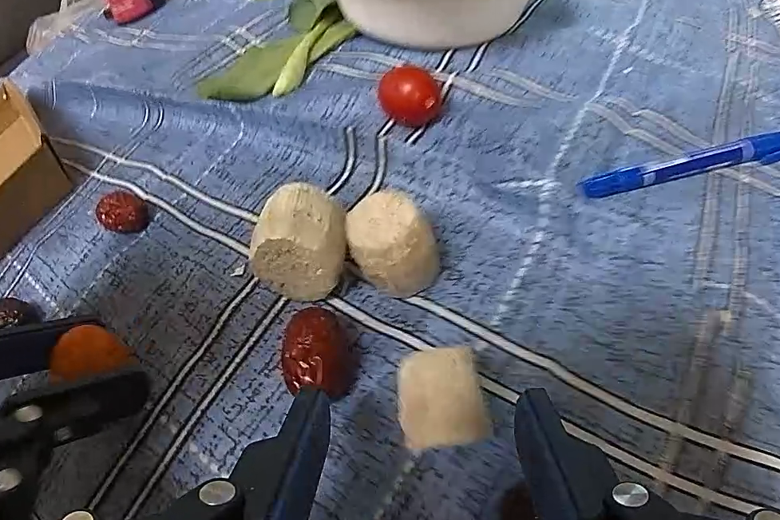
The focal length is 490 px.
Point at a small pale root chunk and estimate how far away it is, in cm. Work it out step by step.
Position in the image: (443, 398)
Edges: (434, 349), (448, 447)
Size in pixels = √((448 − 434)² + (447 − 349)²) = 99 px
True size ≈ 2.6 cm
Distance = focal length × true size ÷ size in pixels = 490 × 2.6 ÷ 99 = 12.9 cm
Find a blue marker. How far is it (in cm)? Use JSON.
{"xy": [690, 164], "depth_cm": 18.9}
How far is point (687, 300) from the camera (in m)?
0.148
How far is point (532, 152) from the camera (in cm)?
19.7
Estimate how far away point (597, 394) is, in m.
0.140
